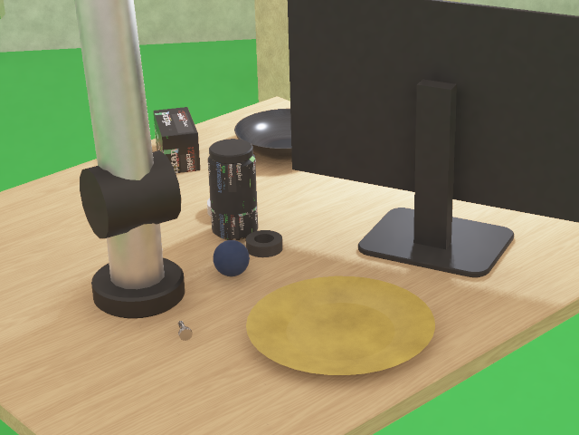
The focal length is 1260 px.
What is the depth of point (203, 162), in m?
2.354
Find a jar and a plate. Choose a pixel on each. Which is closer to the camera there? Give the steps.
Jar: at (232, 188), depth ≈ 202.3 cm
Plate: at (340, 325), depth ≈ 181.7 cm
Depths: 181.7 < 202.3
Closer: plate
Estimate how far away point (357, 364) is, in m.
1.713
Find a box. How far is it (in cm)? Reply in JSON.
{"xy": [177, 139], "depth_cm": 228.5}
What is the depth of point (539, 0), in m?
5.304
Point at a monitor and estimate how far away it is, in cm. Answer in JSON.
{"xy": [439, 117], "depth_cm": 191.0}
